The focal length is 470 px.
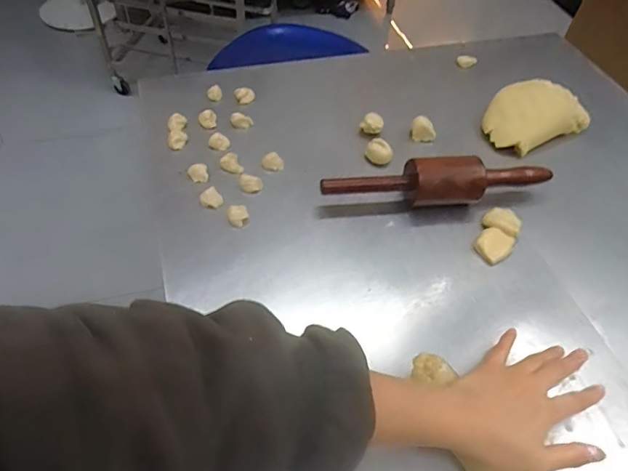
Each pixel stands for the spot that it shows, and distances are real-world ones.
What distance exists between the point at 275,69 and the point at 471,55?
35.2cm

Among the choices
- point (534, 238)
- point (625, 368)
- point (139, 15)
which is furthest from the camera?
point (139, 15)

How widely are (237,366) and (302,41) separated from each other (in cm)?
116.6

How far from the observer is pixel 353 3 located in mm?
2606

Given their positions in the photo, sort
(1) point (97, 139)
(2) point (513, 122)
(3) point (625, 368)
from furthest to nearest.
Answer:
1. (1) point (97, 139)
2. (2) point (513, 122)
3. (3) point (625, 368)

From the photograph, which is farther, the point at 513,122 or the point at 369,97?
the point at 369,97

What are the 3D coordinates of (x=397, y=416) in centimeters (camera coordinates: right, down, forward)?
(6.0, 12.9, 33.4)

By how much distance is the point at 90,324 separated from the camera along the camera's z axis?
239 mm

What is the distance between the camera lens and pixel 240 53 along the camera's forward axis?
3.984ft

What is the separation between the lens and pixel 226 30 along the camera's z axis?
6.400 ft

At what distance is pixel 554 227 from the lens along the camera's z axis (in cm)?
60.4

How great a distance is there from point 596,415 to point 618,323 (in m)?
0.124

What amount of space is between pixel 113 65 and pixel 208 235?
162.6cm

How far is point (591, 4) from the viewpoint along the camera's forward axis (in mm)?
1787

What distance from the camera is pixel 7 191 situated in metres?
1.613

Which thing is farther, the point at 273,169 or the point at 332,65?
the point at 332,65

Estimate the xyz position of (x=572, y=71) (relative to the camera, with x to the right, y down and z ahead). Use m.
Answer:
(0.455, -0.288, 0.819)

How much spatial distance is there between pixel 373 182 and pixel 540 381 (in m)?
0.285

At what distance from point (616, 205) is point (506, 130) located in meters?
0.181

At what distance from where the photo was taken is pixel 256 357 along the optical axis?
27.0cm

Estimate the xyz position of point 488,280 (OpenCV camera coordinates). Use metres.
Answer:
(0.206, 0.053, 0.547)

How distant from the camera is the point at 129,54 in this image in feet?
6.025

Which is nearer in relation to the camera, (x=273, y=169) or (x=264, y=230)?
(x=264, y=230)
